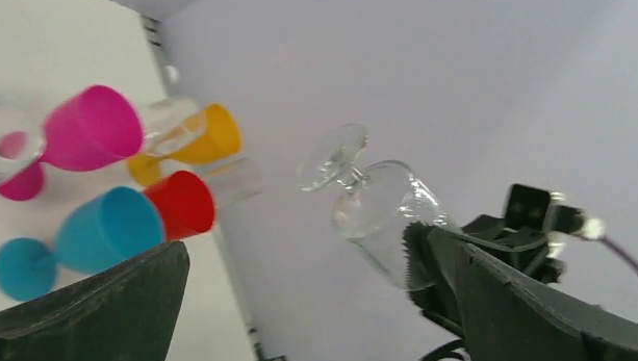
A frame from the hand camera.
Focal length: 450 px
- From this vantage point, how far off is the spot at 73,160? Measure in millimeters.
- Looks like 481 millimeters.
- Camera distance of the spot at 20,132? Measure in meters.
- That's 0.373 meters.
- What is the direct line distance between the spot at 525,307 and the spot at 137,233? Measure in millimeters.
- Roughly 453 millimeters.
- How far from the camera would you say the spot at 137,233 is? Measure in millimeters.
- Somewhere near 477 millimeters.
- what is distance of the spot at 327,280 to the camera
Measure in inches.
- Its depth is about 34.2 inches.
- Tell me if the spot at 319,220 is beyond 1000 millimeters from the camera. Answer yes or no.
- no
